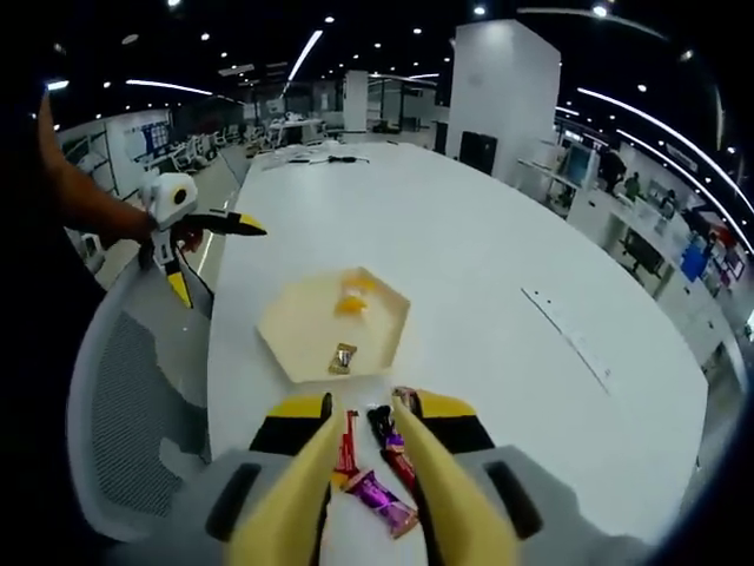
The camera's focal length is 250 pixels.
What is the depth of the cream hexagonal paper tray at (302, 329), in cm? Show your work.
True size ≈ 20.9 cm
Opposite edges: (261, 335), (406, 315)
Size in the image = √((406 - 261)² + (335 - 315)²) = 146 px
Distance = focal length × true size / size in the image = 250 × 20.9 / 146 = 35.8 cm
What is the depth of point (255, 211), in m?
0.670
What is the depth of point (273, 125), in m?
4.312
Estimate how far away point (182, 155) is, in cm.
376.1
